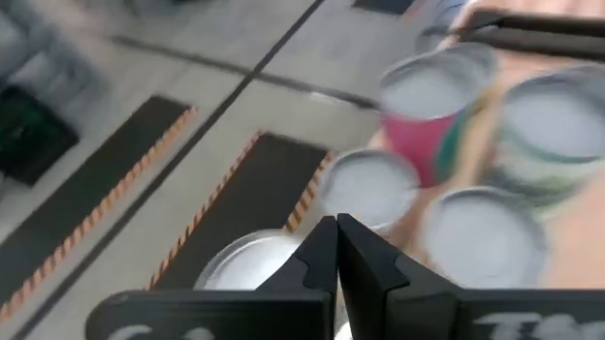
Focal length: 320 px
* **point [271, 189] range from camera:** 1458 mm
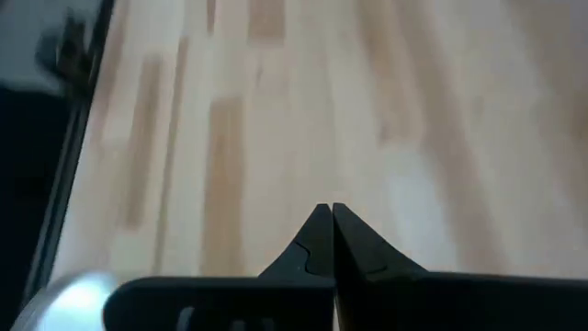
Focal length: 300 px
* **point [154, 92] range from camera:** 359 mm
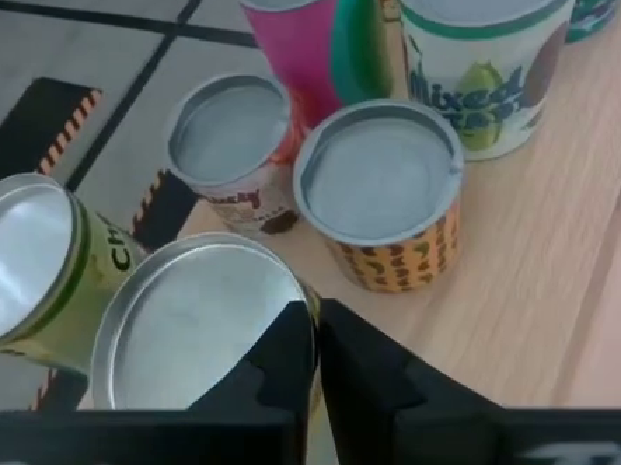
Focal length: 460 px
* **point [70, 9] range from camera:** 2104 mm
